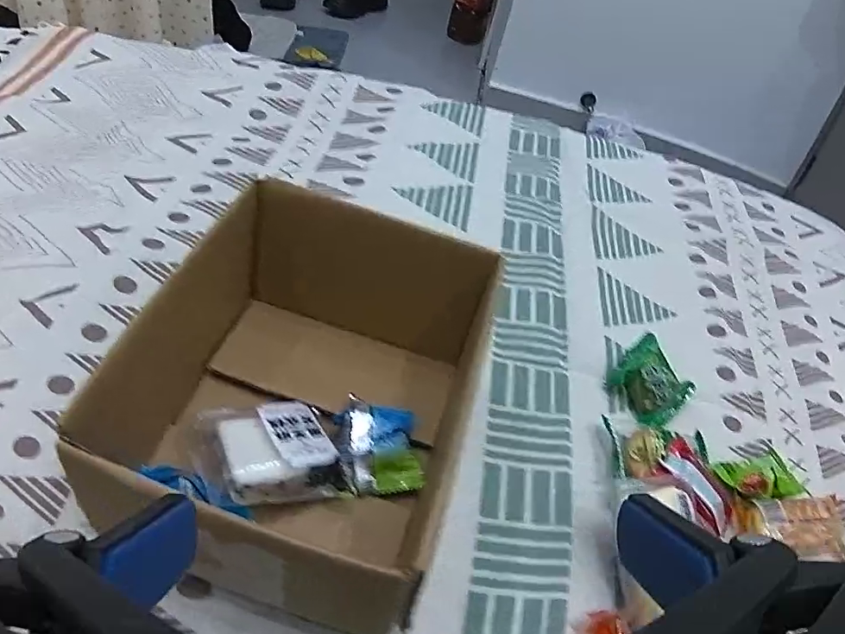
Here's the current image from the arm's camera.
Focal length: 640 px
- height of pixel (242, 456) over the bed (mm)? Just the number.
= 39
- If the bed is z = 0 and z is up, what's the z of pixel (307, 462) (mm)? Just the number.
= 40
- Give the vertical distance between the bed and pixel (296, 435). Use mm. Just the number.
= 37
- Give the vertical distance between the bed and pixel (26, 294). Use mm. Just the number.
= 0
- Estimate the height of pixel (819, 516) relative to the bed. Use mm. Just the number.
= 19
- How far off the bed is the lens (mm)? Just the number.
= 309
